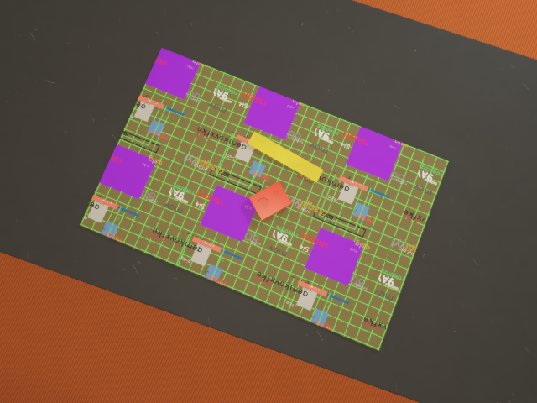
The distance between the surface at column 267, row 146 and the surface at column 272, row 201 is 0.105 m.
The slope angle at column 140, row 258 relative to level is 0°.
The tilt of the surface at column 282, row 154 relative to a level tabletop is 0°.
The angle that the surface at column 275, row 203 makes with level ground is 0°.
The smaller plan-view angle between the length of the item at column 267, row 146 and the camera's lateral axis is 30°.
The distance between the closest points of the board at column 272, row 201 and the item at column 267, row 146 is 0.033 m.
